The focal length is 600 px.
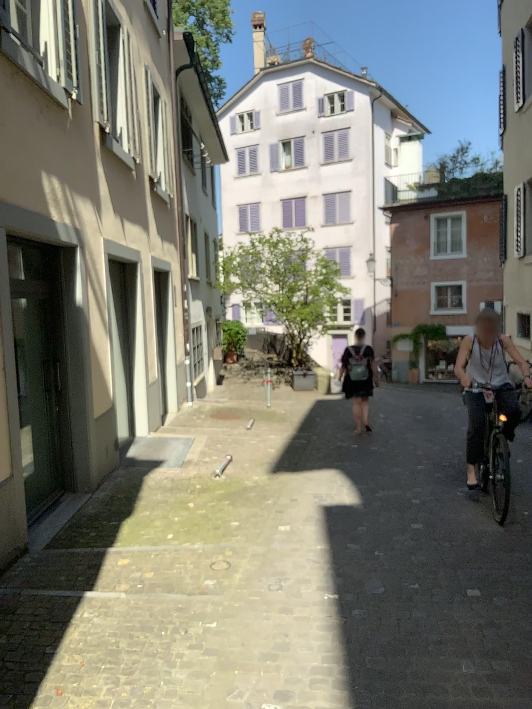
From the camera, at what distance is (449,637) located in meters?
2.87

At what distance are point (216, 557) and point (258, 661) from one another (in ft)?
4.72

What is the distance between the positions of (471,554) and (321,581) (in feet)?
3.61

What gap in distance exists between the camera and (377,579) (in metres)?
3.59

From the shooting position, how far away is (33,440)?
4805 mm

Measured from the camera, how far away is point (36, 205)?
15.6 feet

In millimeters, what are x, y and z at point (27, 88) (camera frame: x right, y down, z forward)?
(-1887, -2081, 4711)

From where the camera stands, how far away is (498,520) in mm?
4656

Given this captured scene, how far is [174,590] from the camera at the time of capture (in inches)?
140

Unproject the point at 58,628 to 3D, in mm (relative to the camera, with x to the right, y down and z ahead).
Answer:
(-1047, 1385, 2994)

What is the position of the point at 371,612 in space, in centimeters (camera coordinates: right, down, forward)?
(55, 137, 314)

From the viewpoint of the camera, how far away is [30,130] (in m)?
4.72

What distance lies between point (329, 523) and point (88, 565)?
185 cm

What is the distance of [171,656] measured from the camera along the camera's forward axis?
9.07ft

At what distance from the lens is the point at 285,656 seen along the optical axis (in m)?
2.74
